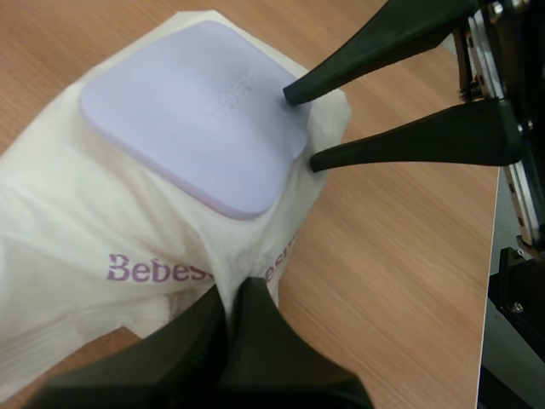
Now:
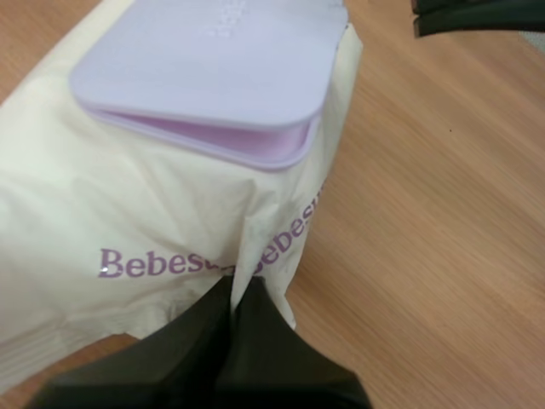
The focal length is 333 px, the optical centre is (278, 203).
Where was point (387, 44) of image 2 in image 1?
hidden
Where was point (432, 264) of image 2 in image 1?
[380, 267]
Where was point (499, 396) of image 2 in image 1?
[436, 381]
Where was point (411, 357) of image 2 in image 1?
[360, 349]
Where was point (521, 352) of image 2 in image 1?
[457, 342]
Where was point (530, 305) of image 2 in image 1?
[466, 301]
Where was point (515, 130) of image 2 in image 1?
hidden
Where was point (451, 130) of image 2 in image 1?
hidden
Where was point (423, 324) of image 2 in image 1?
[371, 320]
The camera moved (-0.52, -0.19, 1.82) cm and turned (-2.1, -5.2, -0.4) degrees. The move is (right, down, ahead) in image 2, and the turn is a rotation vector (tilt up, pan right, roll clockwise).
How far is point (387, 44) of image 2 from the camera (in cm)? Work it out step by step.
Same point in image 1: hidden, so can't triangulate
Depth ~ 32.6 cm
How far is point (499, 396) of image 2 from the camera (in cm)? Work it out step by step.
Same point in image 1: (436, 381)
Lens distortion: small
Corrected for the turn = (436, 381) rotated by (2.1, 5.2, 0.4) degrees = (470, 375)
Disparity in x = 470 - 499 = -29 px
Pixels from centre = 470 - 278 = 192 px
Depth = (focal length * move right - pixels from centre * move ahead) / disparity = (333 * (-0.52) - 192 * 1.82) / (-29) = (-173.16 - 349.44) / (-29) = -522.6 / (-29) = 18.0 cm
